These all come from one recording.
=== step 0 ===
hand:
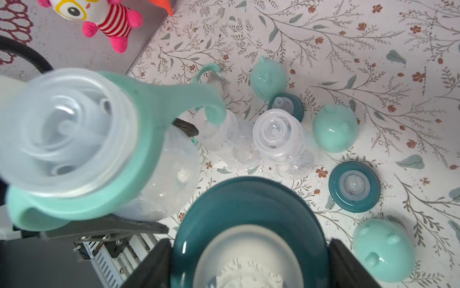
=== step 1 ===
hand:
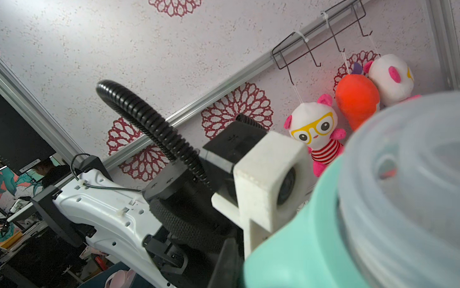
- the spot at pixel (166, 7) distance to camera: 20.0 in
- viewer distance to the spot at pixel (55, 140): 23.9 in
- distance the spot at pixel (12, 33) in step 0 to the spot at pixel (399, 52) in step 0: 30.9 in
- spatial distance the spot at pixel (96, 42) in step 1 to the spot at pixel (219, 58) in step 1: 11.7 in
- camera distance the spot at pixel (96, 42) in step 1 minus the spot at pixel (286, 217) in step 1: 17.8 in
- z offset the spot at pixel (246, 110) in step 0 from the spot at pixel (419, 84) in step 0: 5.1 in
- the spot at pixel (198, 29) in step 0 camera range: 21.3 in
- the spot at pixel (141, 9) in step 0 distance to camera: 23.3 in
